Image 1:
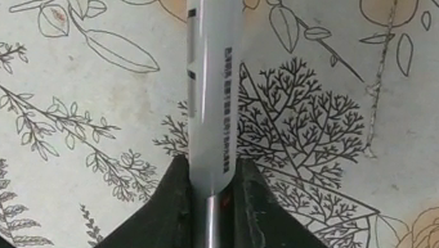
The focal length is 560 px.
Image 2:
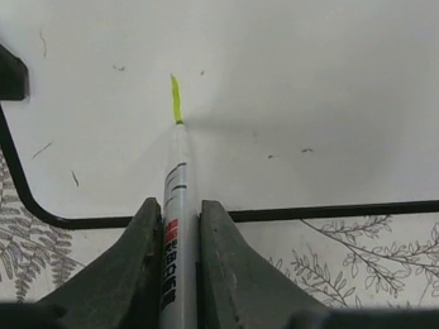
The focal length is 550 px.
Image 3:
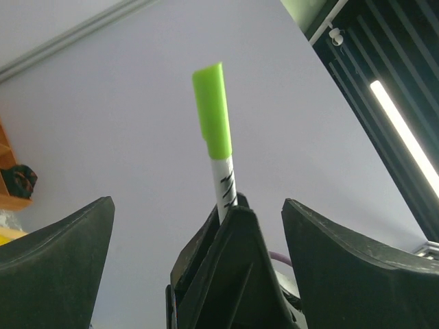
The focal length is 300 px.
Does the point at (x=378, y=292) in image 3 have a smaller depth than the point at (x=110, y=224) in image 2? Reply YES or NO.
YES.
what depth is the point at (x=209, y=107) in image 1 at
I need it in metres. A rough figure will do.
Roughly 0.11 m.
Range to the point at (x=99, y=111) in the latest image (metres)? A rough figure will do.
Roughly 0.84 m.
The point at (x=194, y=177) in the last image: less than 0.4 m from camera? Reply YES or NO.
NO.
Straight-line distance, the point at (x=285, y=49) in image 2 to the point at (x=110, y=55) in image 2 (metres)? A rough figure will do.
Roughly 0.06 m.
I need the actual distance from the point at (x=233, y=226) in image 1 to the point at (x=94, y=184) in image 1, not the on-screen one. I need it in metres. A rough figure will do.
Roughly 0.05 m.
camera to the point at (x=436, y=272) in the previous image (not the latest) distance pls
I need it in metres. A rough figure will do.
Roughly 0.24 m.
